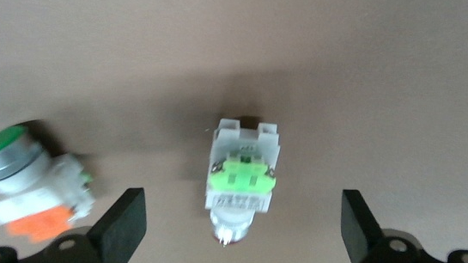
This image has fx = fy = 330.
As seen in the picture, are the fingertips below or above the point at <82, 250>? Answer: above
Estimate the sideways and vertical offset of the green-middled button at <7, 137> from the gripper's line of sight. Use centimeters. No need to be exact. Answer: left 12 centimetres / up 3 centimetres
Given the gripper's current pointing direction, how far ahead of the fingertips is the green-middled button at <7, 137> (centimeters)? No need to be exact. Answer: 1 centimetre
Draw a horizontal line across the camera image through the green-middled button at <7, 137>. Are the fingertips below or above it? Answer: below
